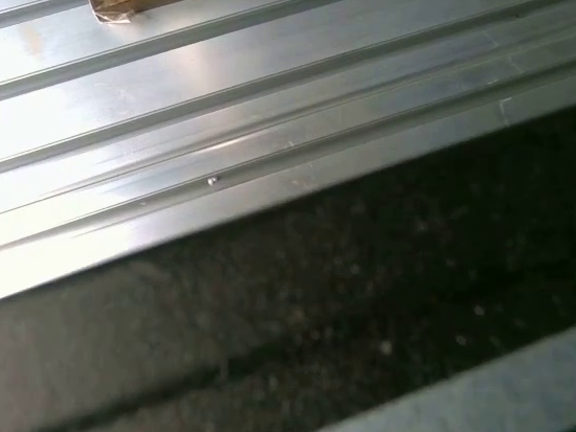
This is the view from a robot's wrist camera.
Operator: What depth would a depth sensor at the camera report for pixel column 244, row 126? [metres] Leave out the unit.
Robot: 0.204
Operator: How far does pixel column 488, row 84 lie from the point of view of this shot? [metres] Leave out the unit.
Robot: 0.209
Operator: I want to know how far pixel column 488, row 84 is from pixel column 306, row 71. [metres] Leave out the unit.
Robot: 0.094
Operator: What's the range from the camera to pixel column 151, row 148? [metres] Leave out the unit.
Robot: 0.202
